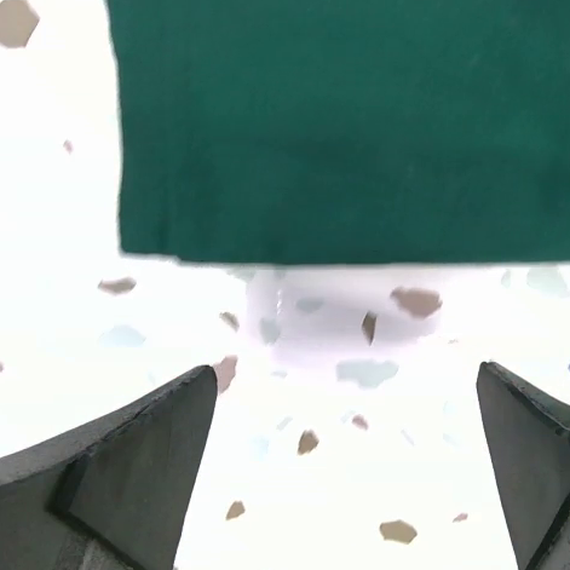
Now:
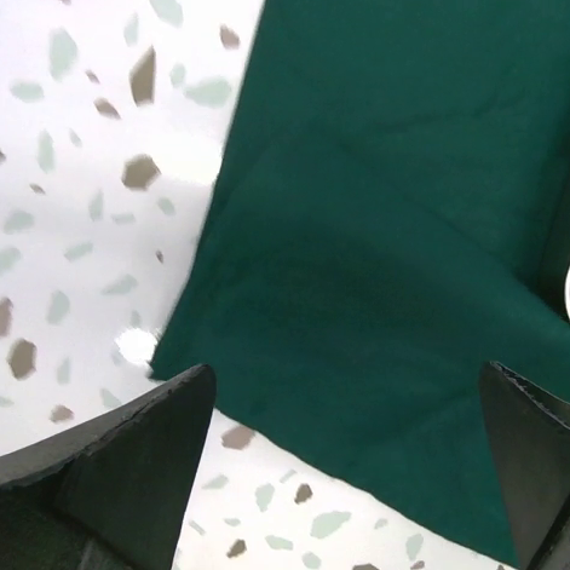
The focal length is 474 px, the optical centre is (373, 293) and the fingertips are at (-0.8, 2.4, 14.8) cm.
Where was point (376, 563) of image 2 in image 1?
[411, 520]
